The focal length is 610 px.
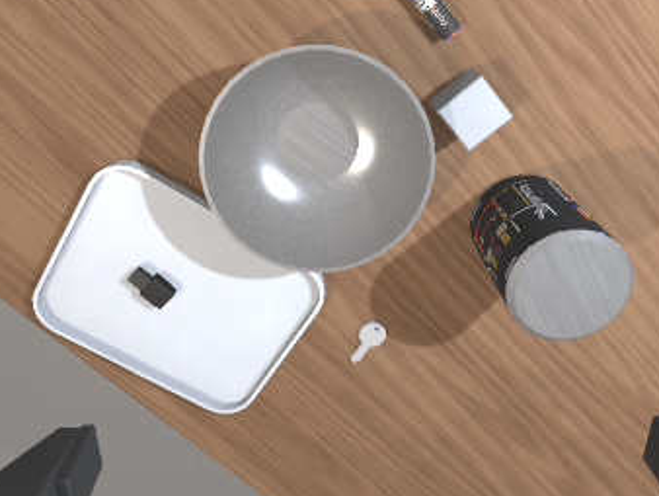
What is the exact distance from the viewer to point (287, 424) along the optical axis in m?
0.545

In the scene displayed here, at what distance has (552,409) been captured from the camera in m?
0.538

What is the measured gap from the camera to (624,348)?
0.512 m

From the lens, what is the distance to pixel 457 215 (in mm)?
462

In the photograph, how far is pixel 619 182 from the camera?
45.1cm

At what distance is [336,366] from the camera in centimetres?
51.9
